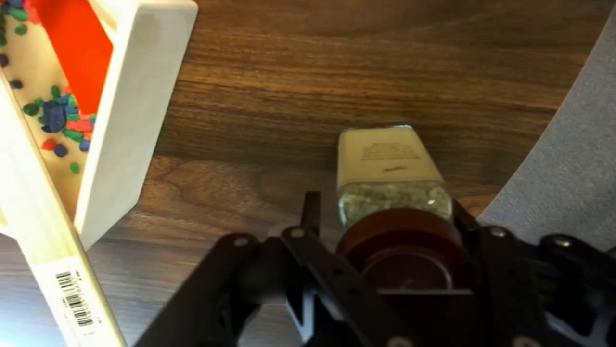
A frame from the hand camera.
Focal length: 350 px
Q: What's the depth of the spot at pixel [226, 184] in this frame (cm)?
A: 22.2cm
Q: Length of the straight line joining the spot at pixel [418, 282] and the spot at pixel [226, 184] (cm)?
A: 14.3cm
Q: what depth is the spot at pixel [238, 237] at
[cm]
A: 11.7cm
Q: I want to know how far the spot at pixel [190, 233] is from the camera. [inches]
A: 9.5in
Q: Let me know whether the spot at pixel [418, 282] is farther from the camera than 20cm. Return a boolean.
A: false
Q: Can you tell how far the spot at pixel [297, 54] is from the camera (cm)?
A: 18.6cm
